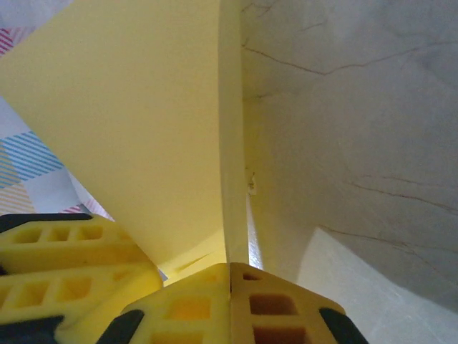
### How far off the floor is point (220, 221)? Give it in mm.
17

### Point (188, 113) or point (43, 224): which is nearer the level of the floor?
point (188, 113)

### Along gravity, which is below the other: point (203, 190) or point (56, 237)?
point (203, 190)

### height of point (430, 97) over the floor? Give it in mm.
0

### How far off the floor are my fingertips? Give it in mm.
31

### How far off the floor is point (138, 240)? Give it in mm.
42

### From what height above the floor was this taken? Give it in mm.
70

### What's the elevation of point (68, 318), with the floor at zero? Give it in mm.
75

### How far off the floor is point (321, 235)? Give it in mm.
0

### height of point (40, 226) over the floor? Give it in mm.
72

